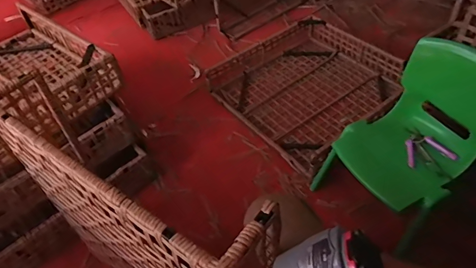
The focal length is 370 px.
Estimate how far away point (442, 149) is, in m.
1.04
